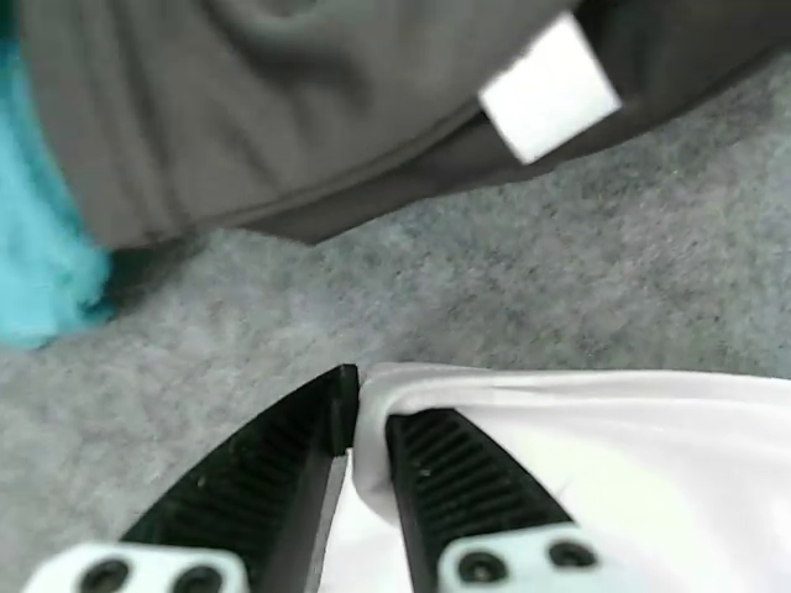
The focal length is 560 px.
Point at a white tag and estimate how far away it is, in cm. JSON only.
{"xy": [549, 87], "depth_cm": 7.5}
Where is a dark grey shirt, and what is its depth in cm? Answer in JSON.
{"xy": [247, 99], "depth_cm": 8.6}
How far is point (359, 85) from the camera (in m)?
0.08
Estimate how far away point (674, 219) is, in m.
0.14
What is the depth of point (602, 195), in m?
0.14
